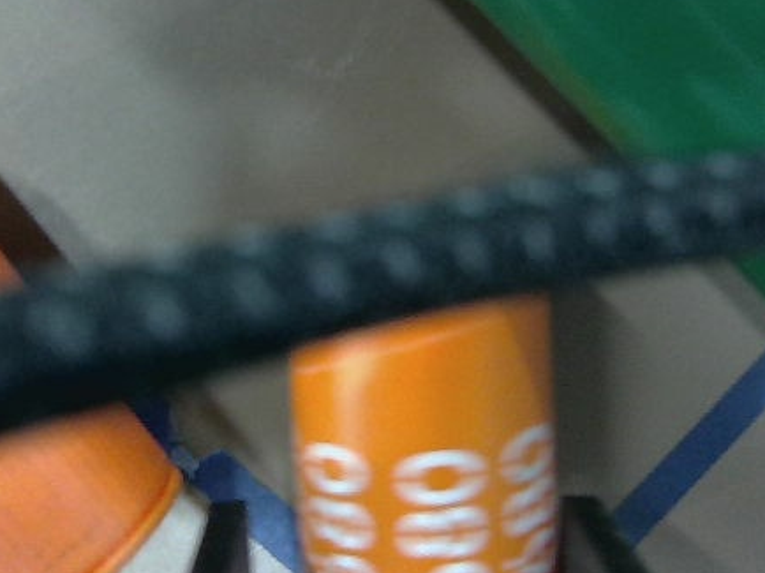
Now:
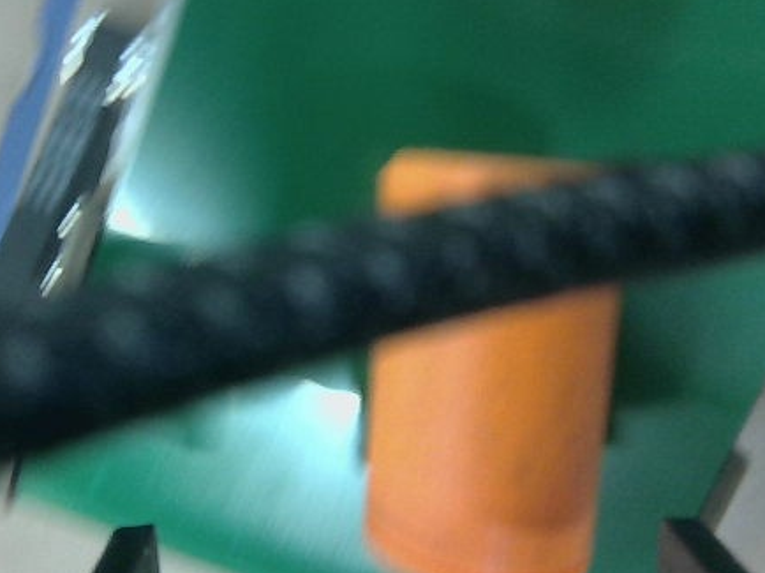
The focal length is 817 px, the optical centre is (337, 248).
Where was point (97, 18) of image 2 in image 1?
out of view
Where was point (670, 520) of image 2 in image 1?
on the gripper
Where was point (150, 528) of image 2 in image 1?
on the gripper
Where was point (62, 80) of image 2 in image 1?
out of view
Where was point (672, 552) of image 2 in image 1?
on the gripper
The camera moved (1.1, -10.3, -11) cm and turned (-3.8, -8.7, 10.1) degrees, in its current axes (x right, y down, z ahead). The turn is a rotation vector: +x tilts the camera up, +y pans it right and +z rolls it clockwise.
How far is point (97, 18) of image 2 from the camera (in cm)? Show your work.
In image 1: out of view, so can't triangulate
Depth by eye ≈ 25.4 cm
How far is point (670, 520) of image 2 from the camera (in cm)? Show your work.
In image 1: it moves with the camera, so can't triangulate
Depth by eye ≈ 14.2 cm
